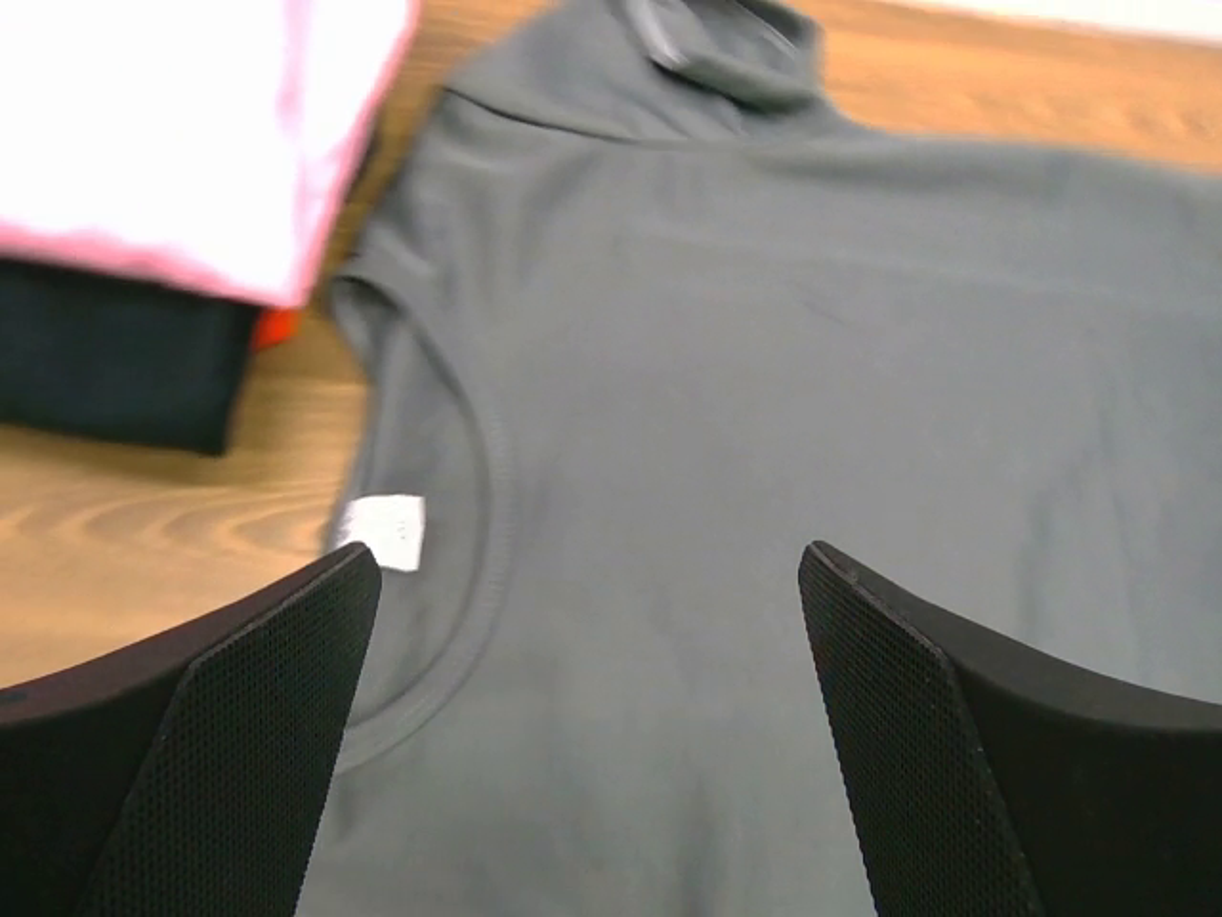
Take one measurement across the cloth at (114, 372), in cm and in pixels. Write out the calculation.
Real span: about 5.0 cm
Edge pixels: (104, 437), (130, 281)
Apparent span = sqrt((130 - 104)^2 + (437 - 281)^2) = 158 px
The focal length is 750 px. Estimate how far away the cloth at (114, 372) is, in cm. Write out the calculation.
Depth = focal length * real span / apparent span = 750 * 5.0 / 158 = 23.7 cm
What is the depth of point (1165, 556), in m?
0.315
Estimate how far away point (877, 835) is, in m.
0.108
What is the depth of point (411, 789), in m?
0.246
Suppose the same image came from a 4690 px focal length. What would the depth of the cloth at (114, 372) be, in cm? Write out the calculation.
Depth = focal length * real span / apparent span = 4690 * 5.0 / 158 = 148.4 cm
